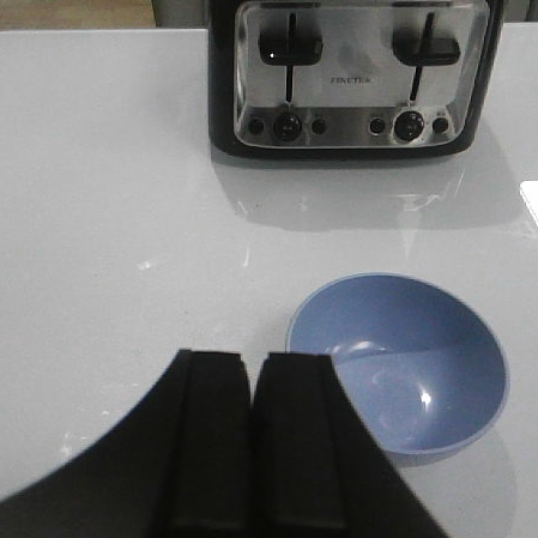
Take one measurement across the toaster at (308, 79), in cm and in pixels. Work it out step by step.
Actual size ≈ 25.5 cm
Edges: (209, 79), (488, 79)
Apparent size = 488 - 209 = 279 px
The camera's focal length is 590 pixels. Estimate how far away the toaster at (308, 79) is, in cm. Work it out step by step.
Distance = focal length · actual size / apparent size = 590 · 25.5 / 279 = 53.9 cm
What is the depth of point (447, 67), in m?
0.53
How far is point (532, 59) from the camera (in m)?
0.77
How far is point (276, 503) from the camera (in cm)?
7.4
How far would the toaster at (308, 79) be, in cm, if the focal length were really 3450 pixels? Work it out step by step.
Distance = focal length · actual size / apparent size = 3450 · 25.5 / 279 = 315.3 cm
